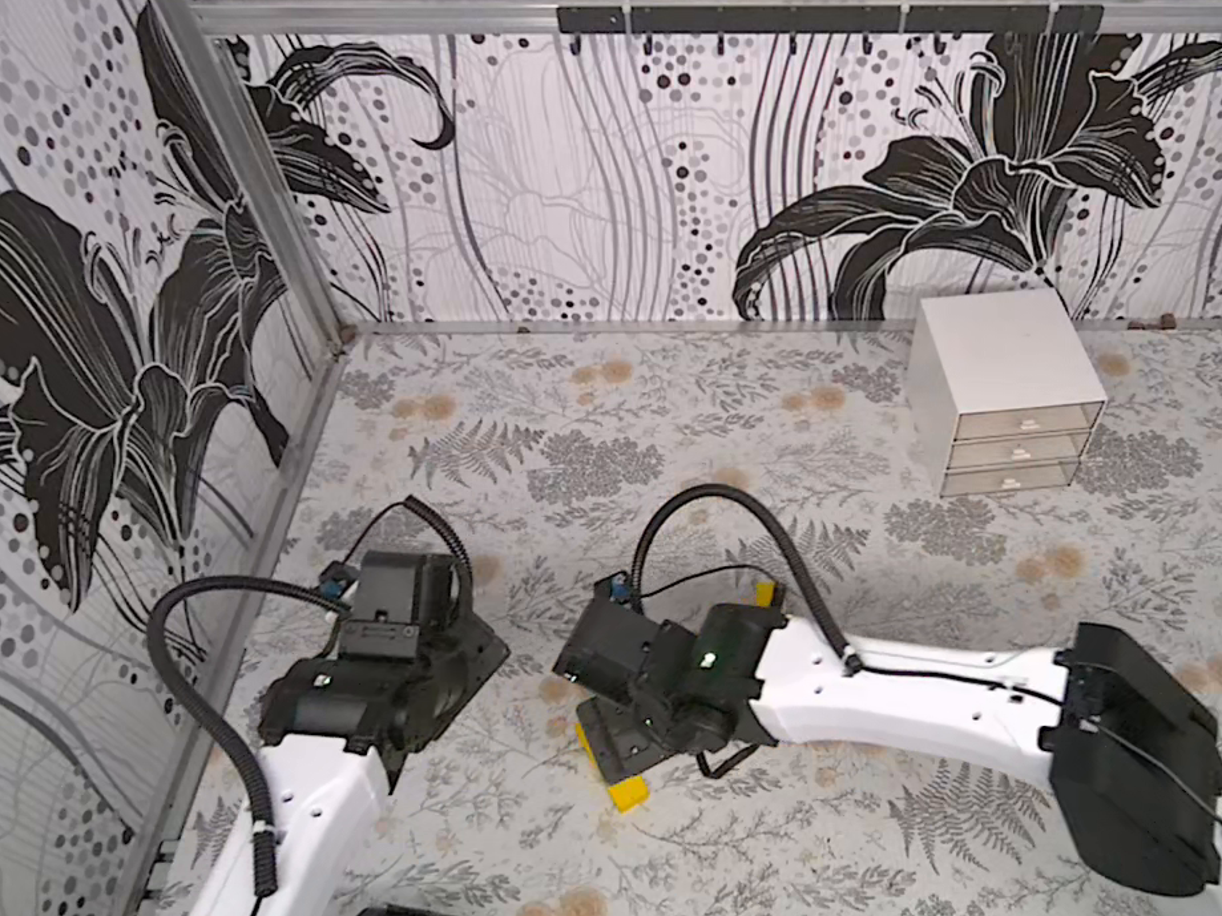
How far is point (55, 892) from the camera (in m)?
0.799
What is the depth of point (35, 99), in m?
0.755
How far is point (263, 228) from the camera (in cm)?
111.0
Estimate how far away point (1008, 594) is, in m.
0.998
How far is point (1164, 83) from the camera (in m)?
1.025
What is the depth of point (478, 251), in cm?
118.4
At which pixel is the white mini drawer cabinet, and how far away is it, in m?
(1007, 395), 0.978 m
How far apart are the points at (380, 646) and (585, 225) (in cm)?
66.0
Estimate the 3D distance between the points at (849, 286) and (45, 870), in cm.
98.7
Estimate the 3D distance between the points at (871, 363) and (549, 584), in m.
0.473
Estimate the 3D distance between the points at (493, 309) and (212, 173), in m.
0.355
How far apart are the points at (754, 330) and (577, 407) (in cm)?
26.0
